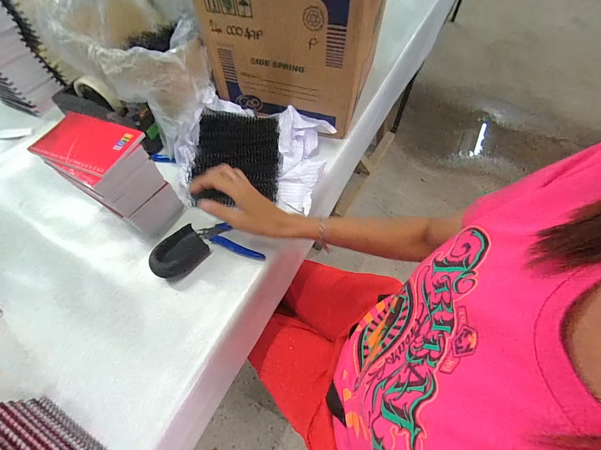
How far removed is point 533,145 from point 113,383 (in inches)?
73.77

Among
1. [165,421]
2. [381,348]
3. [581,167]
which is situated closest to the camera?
[581,167]

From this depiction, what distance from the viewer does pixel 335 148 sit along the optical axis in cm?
57.0

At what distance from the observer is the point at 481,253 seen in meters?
0.26

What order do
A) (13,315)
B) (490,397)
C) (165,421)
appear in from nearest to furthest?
(490,397), (165,421), (13,315)

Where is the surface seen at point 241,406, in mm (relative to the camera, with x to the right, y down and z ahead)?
(-211, 651, 1003)

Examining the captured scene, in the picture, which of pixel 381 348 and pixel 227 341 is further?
pixel 227 341

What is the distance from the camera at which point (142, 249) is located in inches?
18.29

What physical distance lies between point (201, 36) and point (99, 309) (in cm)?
47.5

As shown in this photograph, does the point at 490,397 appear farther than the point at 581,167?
No

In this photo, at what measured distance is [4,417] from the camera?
293 mm

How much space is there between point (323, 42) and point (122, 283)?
48.4cm

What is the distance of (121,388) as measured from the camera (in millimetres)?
360

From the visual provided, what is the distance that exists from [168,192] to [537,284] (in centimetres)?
47.1

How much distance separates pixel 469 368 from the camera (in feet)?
0.65

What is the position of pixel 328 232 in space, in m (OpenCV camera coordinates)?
(0.041, 0.011, 0.410)

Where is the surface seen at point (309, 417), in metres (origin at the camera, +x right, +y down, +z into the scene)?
(0.016, 0.330, 0.482)

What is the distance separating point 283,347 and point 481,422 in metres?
0.44

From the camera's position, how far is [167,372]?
0.37m

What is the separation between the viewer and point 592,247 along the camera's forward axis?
16.9cm

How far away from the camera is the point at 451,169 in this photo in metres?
1.43

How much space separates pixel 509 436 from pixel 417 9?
1.09 m
